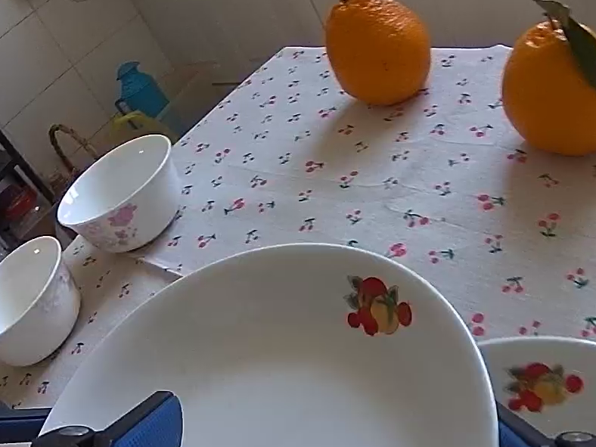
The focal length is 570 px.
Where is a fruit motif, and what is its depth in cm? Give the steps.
Position in the image: (376, 306)
Edge pixels: (378, 278), (378, 332)
Size in pixels = 332 - 278 = 54 px
True size ~ 1.6 cm
Depth = focal length * true size / size in pixels = 570 * 1.6 / 54 = 16.9 cm
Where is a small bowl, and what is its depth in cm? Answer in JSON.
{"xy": [132, 218], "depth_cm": 40.3}
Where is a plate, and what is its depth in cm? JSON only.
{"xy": [338, 409], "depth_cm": 16.7}
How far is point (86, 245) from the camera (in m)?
0.487
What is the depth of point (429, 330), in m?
0.151
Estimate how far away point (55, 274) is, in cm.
37.1
